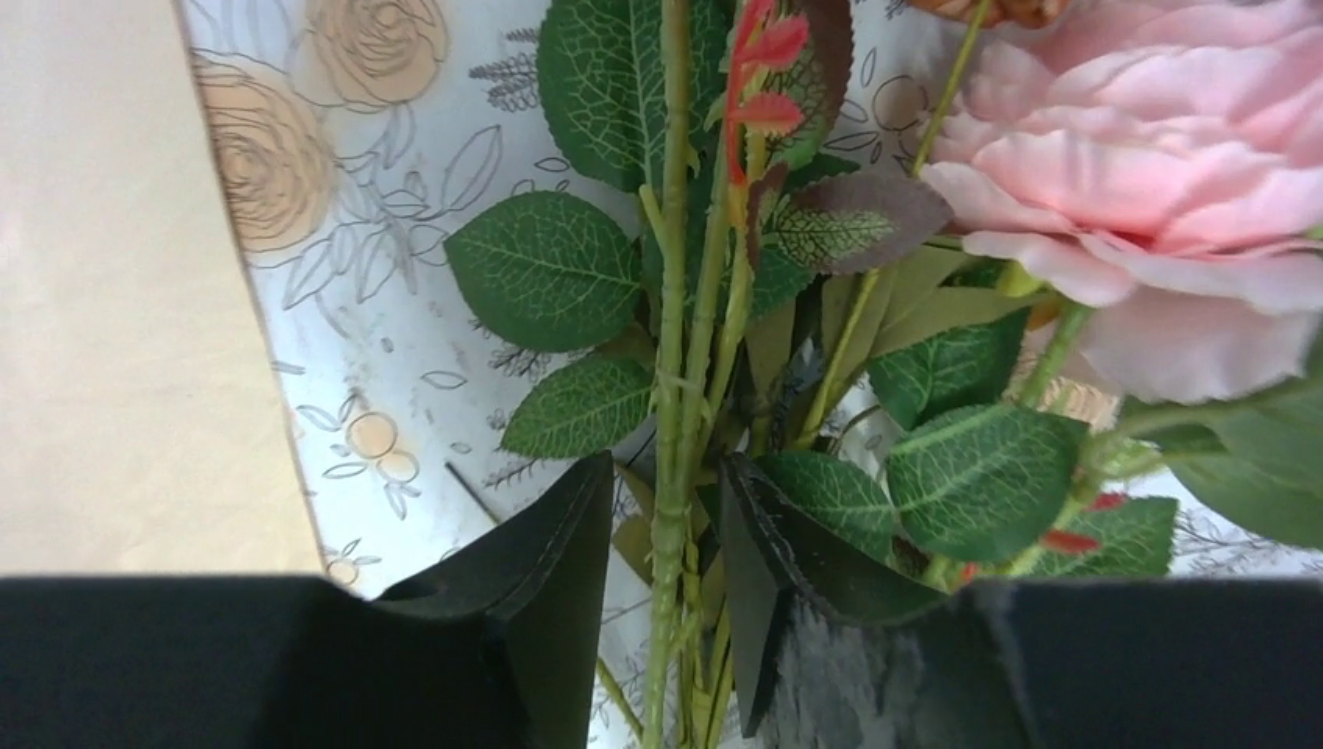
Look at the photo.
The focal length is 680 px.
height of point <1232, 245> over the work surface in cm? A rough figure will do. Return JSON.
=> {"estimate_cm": 5}
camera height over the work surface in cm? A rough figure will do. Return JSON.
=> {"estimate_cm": 14}
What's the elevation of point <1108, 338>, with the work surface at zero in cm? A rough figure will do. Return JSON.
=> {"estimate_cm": 4}
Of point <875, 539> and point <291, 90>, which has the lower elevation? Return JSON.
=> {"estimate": "point <291, 90>"}
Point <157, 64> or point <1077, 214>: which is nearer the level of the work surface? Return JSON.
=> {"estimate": "point <157, 64>"}
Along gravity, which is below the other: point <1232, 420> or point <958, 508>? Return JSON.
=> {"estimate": "point <958, 508>"}
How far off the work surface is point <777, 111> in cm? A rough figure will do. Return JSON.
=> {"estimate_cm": 4}
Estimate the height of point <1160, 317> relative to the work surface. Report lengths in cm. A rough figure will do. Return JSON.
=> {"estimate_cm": 5}
